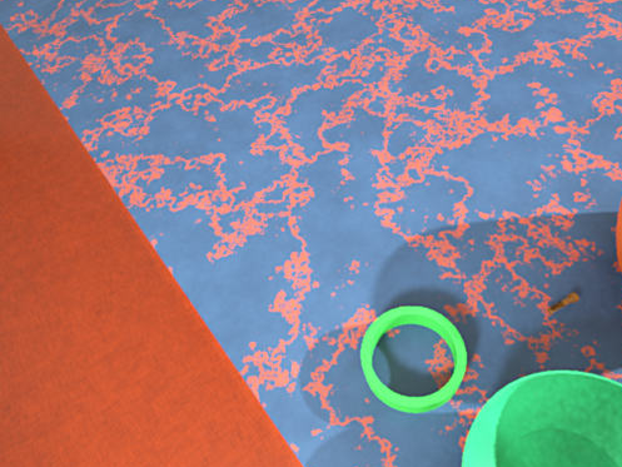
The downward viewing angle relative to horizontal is 55°.
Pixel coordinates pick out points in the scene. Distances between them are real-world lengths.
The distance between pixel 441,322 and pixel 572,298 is 13 cm.
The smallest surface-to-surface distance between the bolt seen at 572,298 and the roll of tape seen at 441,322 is 9 cm.
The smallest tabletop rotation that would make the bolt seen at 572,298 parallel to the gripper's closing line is 27°.
